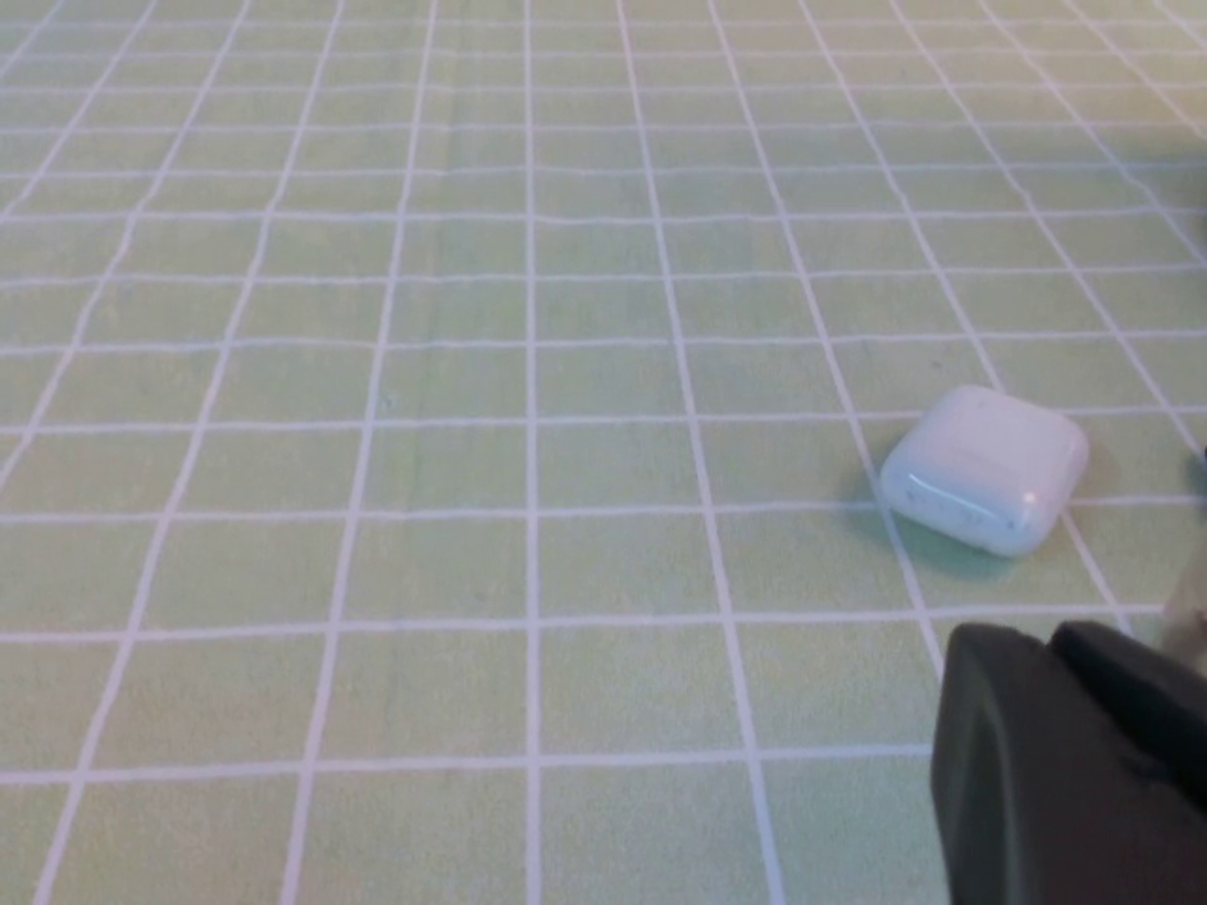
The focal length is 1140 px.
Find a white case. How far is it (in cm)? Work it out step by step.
Location: (985, 466)
Opposite edges: (907, 433), (1066, 501)
Span in the image = √((1066 - 907)² + (501 - 433)²) = 173 px
Physical span ≈ 4.3 cm
Distance from the camera = focal length · physical span / span in the image = 1140 · 4.3 / 173 = 28.3 cm
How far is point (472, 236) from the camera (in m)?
0.415
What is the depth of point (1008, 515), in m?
0.287
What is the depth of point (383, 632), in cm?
27.7
